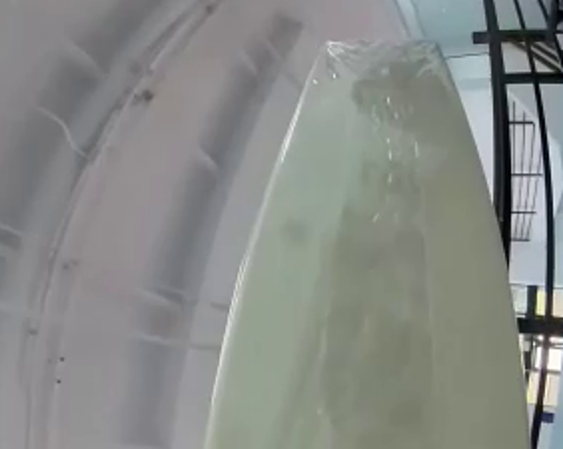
Q1. From the camera, how far is the surface at column 300, row 56? Use a full sentence.
A1. The depth of the surface at column 300, row 56 is 4.45 m.

Q2. What is the distance between the camera and the surface at column 140, row 386? Use a full sentence.
A2. The surface at column 140, row 386 appears at a camera distance of 2.28 m.

Q3. Estimate depth: the surface at column 290, row 84. Use a full sentence.
A3. From where the picture was taken, the surface at column 290, row 84 is about 4.25 m away.

Q4. The surface at column 226, row 110 or the surface at column 132, row 198, farther from camera? Use a full sentence.
A4. Of the surface at column 226, row 110 and the surface at column 132, row 198, the one farther from the camera is the surface at column 226, row 110.

